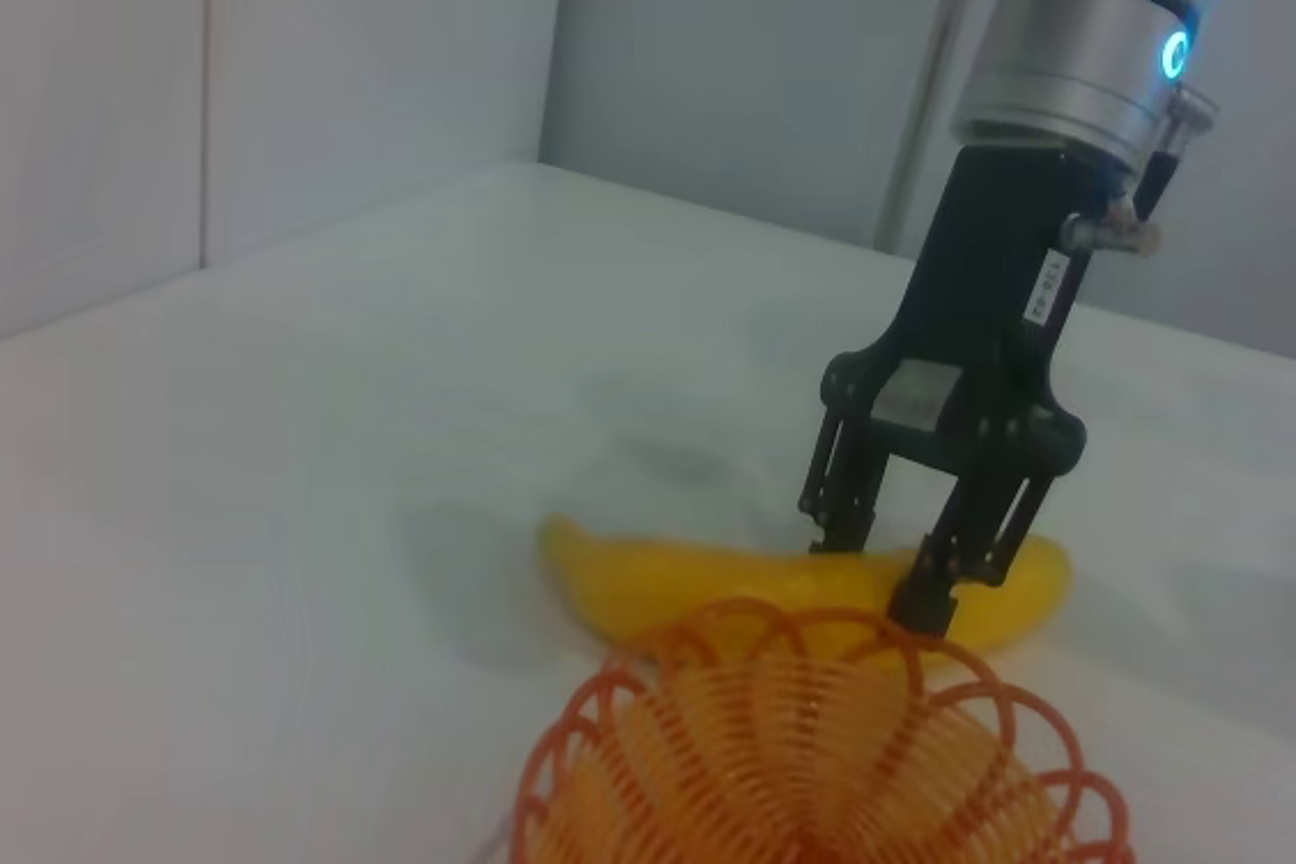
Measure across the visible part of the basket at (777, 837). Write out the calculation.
Real size: about 13.8 cm
Edges: (515, 814), (1127, 814)
Size in the image = 1127 - 515 = 612 px
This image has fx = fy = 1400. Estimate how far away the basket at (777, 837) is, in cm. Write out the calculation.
Depth = focal length * real size / size in the image = 1400 * 13.8 / 612 = 31.6 cm
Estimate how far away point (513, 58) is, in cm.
89.8
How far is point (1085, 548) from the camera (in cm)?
54.4
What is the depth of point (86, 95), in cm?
57.1
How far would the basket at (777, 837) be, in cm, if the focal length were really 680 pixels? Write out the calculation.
Depth = focal length * real size / size in the image = 680 * 13.8 / 612 = 15.3 cm
